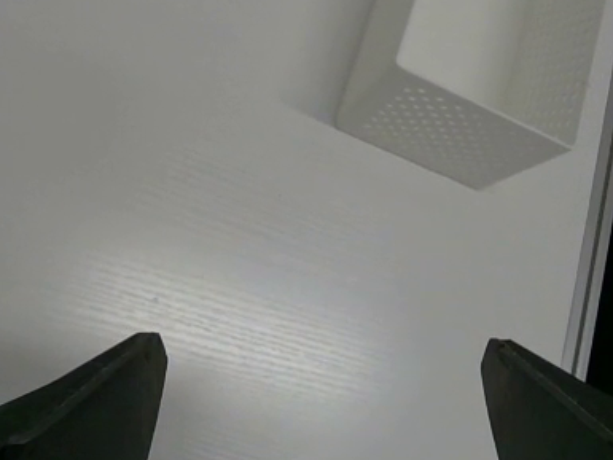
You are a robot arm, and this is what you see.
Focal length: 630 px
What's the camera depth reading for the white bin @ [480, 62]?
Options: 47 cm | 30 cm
47 cm
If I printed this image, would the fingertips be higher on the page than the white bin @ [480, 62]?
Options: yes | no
no
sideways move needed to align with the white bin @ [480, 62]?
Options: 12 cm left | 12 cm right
12 cm right
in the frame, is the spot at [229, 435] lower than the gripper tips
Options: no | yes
yes
